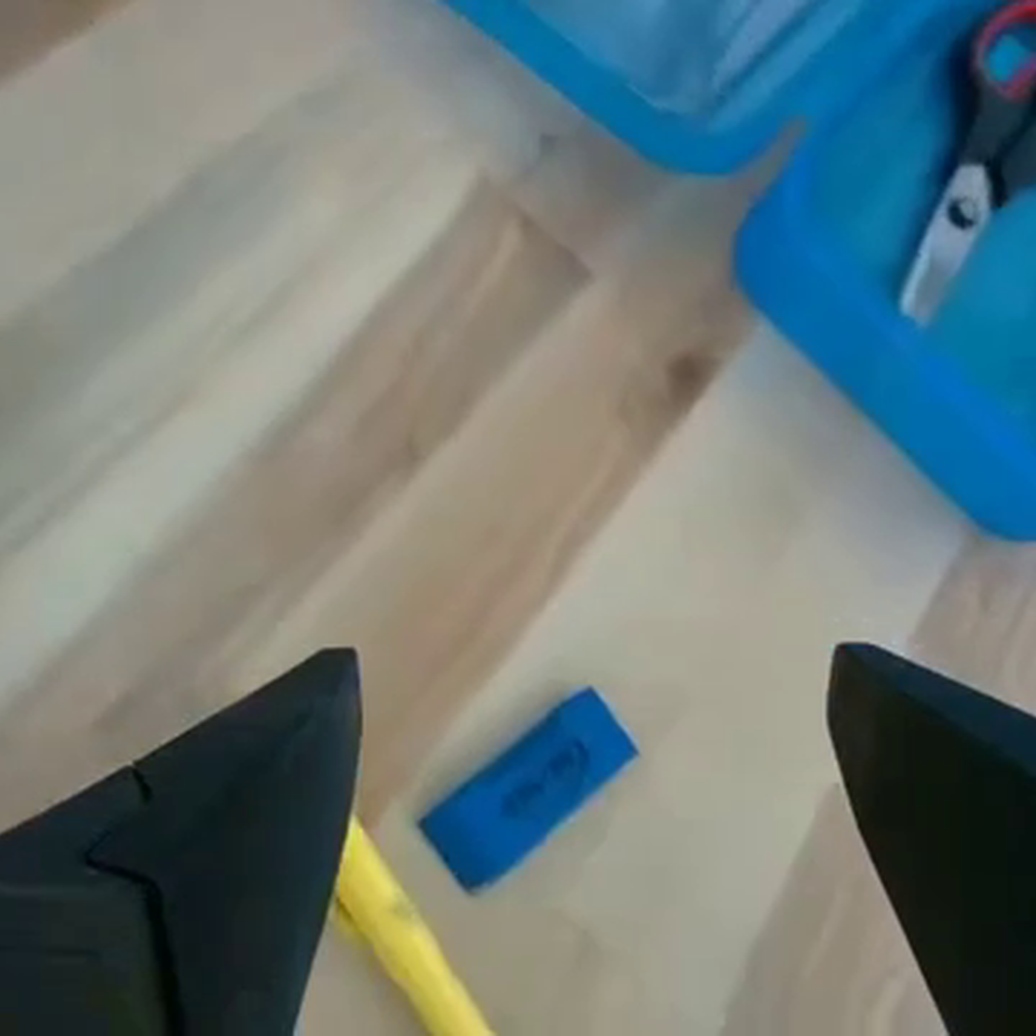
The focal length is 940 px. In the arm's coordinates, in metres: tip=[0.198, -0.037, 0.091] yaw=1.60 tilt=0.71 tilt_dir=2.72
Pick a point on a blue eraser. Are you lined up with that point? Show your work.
Blue eraser: pixel (530, 789)
Spot straight below the gripper: (386, 738)
Gap right in the picture ~ 0.032 m
Gap up in the picture ~ -0.011 m
Picture right, in the arm's axes = (cos(yaw), sin(yaw)) = (cos(1.60), sin(1.60)) = (-0.029, 1.000)
Picture up, in the arm's axes = (-sin(yaw), cos(yaw)) = (-1.000, -0.029)
Move = gap right * picture right + gap up * picture up = 0.032 * (-0.029, 1.000) + (-0.011) * (-1.000, -0.029) = (0.010, 0.032) m
Target = tip + move = (0.198, -0.037) + (0.010, 0.032) = (0.208, -0.005) m
Length of the move = sqrt(0.010**2 + 0.032**2) = 0.034 m
Lined up (within 0.02 m)? 0.034 >= 0.02, so no
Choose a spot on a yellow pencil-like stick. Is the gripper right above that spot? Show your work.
Yellow pencil-like stick: pixel (375, 907)
Spot straight below the gripper: (386, 738)
Gap right in the picture ~ -0.002 m
Gap up in the picture ~ -0.034 m
Picture right, in the arm's axes = (cos(yaw), sin(yaw)) = (cos(1.60), sin(1.60)) = (-0.029, 1.000)
Picture up, in the arm's axes = (-sin(yaw), cos(yaw)) = (-1.000, -0.029)
Move = gap right * picture right + gap up * picture up = -0.002 * (-0.029, 1.000) + (-0.034) * (-1.000, -0.029) = (0.034, -0.001) m
Target = tip + move = (0.198, -0.037) + (0.034, -0.001) = (0.232, -0.038) m
Length of the move = sqrt(0.034**2 + (-0.001)**2) = 0.034 m
Lined up (within 0.02 m)? 0.034 >= 0.02, so no
